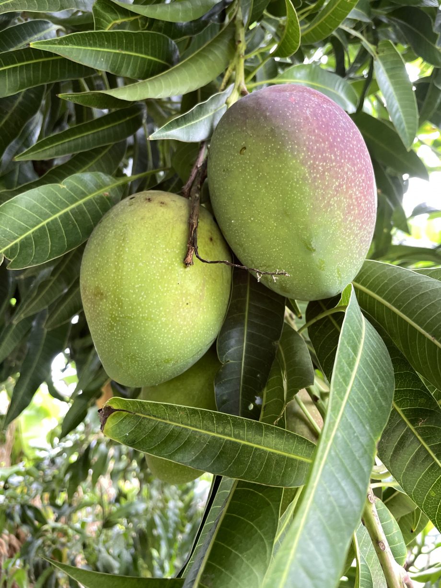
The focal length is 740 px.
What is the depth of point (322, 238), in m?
0.41
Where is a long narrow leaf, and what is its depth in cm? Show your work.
Pixel: (210, 440)
Opposite edges: (103, 416), (309, 463)
Size in the image = √((309 − 103)² + (463 − 416)²) = 211 px
Actual size ≈ 10.8 cm
Distance from the camera = focal length × actual size ÷ size in the image = 740 × 10.8 ÷ 211 = 37.9 cm
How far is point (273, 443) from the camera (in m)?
0.38
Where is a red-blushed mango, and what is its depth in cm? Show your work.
Pixel: (293, 190)
Opposite edges: (262, 89), (326, 295)
Size in the image = √((326 − 262)² + (295 − 89)²) = 216 px
Actual size ≈ 12.2 cm
Distance from the camera = focal length × actual size ÷ size in the image = 740 × 12.2 ÷ 216 = 41.8 cm
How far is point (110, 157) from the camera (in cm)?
56.1
